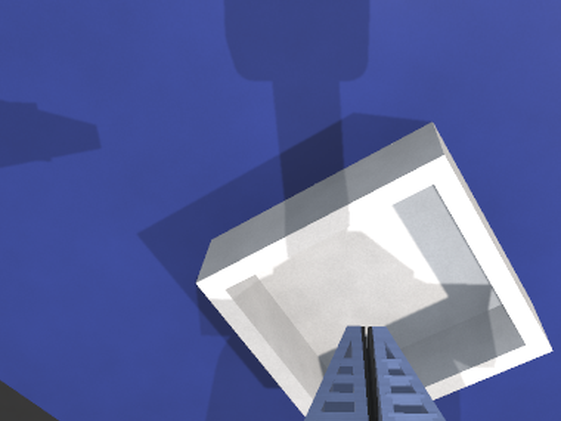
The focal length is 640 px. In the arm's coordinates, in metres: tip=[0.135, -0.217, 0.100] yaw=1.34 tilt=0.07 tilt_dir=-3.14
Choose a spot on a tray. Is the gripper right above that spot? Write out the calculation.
Tray: at (377, 275)
Going straight down, the gripper lands at: (359, 201)
Offset right in the image ≈ 0.009 m
Offset up in the image ≈ -0.047 m
Image right, in the arm's axes = (cos(yaw), sin(yaw)) = (cos(1.34), sin(1.34)) = (0.229, 0.973)
Image up, in the arm's axes = (-sin(yaw), cos(yaw)) = (-0.973, 0.229)
Move = offset right × image right + offset up × image up = 0.009 × (0.229, 0.973) + (-0.047) × (-0.973, 0.229) = (0.048, -0.002) m
New position = tip + move = (0.135, -0.217) + (0.048, -0.002) = (0.183, -0.219) m
Distance to move = √(0.048² + (-0.002)²) = 0.048 m
Lined up (within 0.02 m)? 0.048 ≥ 0.02, so no
